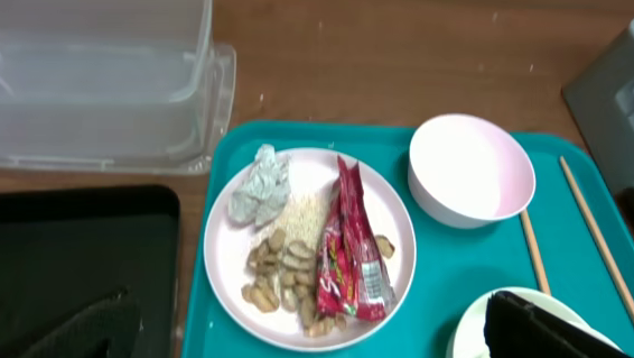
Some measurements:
Who's closer to the camera, the spot at pixel x=128, y=97 or the spot at pixel x=5, y=56?
a) the spot at pixel x=5, y=56 b) the spot at pixel x=128, y=97
=> b
Who's closer to the camera, the spot at pixel x=217, y=119 or the spot at pixel x=311, y=254?
a) the spot at pixel x=217, y=119 b) the spot at pixel x=311, y=254
=> b
Who's closer to the camera, the spot at pixel x=52, y=293 or the spot at pixel x=419, y=44?
a) the spot at pixel x=52, y=293 b) the spot at pixel x=419, y=44
=> a
Would you say the spot at pixel x=464, y=346 sits under 0.48 meters away from the camera?
a) No b) Yes
=> b
